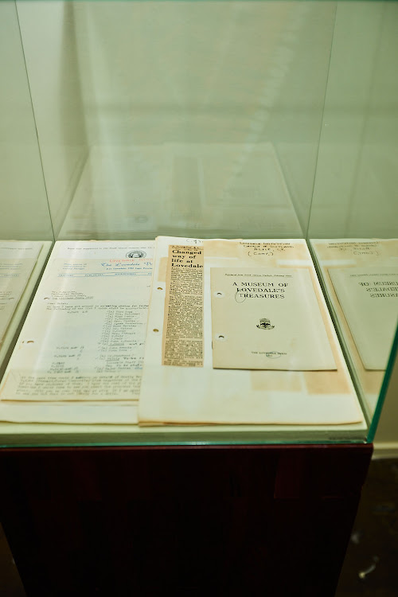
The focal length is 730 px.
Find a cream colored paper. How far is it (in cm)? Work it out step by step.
Location: (239, 384)
Edge pixels: (151, 293), (361, 422)
Apparent size = √((361 - 151)² + (422 - 293)²) = 246 px
True size ≈ 27.1 cm
Depth = focal length × true size / apparent size = 730 × 27.1 / 246 = 80.4 cm
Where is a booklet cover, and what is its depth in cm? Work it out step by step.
Location: (267, 320)
Edge pixels: (212, 291), (333, 357)
Apparent size = √((333 - 212)² + (357 - 291)²) = 138 px
True size ≈ 16.7 cm
Depth = focal length × true size / apparent size = 730 × 16.7 / 138 = 88.3 cm
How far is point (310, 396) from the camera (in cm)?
79.9
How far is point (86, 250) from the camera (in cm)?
103.8
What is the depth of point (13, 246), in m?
1.001
